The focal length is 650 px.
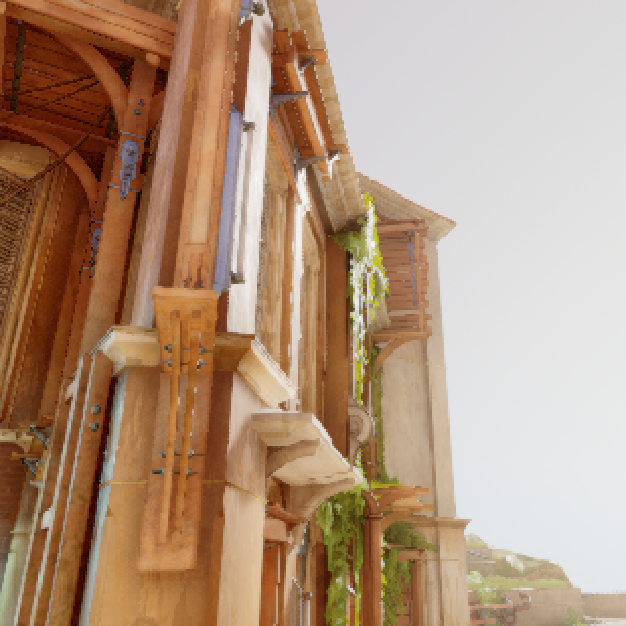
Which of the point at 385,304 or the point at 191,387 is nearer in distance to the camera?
the point at 191,387

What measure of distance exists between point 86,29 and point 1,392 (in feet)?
12.8

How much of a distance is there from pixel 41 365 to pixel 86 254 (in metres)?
1.31

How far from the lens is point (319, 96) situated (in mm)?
7703

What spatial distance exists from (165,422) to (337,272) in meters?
6.66

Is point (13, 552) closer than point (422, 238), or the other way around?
point (13, 552)

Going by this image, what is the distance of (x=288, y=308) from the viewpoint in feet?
25.8

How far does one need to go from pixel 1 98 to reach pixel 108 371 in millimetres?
4581

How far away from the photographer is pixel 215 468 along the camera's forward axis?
4239 mm

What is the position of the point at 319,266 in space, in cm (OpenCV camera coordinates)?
(15, -78, 1046)

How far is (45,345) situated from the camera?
7.62m

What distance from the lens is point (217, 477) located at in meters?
4.22

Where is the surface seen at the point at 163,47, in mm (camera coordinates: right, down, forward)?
(-1457, -2666, 6524)

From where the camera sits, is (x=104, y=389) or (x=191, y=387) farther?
(x=104, y=389)

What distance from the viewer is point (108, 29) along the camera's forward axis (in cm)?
633

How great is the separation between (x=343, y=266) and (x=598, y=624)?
902 inches

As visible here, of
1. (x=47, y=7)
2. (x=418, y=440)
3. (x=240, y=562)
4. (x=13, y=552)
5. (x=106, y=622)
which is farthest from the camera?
(x=418, y=440)

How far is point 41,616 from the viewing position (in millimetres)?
3994

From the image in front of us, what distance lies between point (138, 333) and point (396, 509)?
28.6 feet

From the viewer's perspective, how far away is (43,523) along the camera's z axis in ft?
15.0

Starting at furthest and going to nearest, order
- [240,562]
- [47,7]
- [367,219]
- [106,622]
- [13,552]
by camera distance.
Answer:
[367,219] → [13,552] → [47,7] → [240,562] → [106,622]

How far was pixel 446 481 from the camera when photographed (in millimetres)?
16146

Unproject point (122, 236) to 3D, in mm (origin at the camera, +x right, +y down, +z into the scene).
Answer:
(-1653, -708, 5975)
